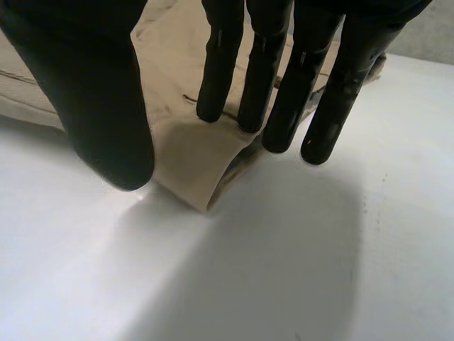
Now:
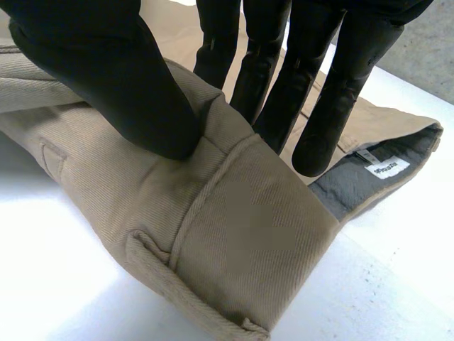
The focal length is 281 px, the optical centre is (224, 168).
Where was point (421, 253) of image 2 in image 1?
[409, 173]
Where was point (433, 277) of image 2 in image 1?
[428, 190]
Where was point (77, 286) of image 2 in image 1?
[26, 324]
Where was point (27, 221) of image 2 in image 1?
out of view
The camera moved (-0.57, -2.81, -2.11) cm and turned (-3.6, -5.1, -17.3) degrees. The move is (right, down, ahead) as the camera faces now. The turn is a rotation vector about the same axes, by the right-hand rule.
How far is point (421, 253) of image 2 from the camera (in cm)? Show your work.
Same point in image 1: (409, 173)
Lens distortion: small
Corrected for the turn = (409, 173) rotated by (3.6, 5.1, 17.3) degrees = (438, 217)
Shift in y = 217 - 253 = -36 px
Pixels from centre = 217 - 168 = 49 px
Depth = (focal length · move down - pixels from centre · move ahead) / shift = (281 · (-2.81) - 49 · (-2.11)) / (-36) = (-789.61 - (-103.39)) / (-36) = -686.22 / (-36) = 19.1 cm
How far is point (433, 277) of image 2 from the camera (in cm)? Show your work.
Same point in image 1: (428, 190)
Lens distortion: small
Corrected for the turn = (428, 190) rotated by (3.6, 5.1, 17.3) degrees = (452, 241)
Shift in y = 241 - 277 = -36 px
Pixels from centre = 241 - 168 = 73 px
Depth = (focal length · move down - pixels from centre · move ahead) / shift = (281 · (-2.81) - 73 · (-2.11)) / (-36) = (-789.61 - (-154.03)) / (-36) = -635.58 / (-36) = 17.7 cm
